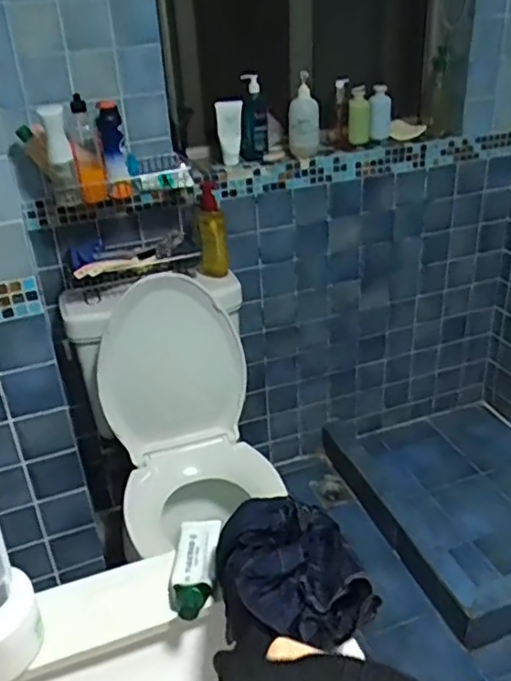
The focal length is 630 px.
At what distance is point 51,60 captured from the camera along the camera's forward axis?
1303 millimetres

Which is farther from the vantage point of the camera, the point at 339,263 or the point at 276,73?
the point at 339,263

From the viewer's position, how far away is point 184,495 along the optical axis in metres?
1.502

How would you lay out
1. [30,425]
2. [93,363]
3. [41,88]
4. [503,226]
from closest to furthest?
[30,425]
[41,88]
[93,363]
[503,226]

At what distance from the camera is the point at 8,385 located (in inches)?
44.63

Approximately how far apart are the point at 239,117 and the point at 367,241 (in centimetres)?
50.2

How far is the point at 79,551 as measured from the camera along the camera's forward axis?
4.470 feet

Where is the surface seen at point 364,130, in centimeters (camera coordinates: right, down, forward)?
(28.1, -54.1, 162.1)

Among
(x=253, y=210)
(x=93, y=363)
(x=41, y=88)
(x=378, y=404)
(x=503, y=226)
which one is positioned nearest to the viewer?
(x=41, y=88)

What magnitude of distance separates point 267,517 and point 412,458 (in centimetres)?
147.8

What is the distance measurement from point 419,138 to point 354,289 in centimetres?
45.1

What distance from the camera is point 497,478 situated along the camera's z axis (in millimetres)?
1938

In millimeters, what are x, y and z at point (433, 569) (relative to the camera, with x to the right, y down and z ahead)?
(439, 563, 1571)

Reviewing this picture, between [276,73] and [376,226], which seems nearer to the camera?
[276,73]

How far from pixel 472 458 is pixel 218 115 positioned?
4.254 ft

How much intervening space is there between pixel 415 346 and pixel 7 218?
1.390 meters

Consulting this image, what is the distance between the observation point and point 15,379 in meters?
1.133

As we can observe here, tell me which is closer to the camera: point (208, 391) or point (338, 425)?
point (208, 391)

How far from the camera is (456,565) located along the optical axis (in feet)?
5.160

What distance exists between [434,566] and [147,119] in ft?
4.165

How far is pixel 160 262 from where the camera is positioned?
4.761 ft

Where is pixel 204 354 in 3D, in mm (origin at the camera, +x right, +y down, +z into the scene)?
(-119, 33, 1483)

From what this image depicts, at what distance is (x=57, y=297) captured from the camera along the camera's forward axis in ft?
4.991
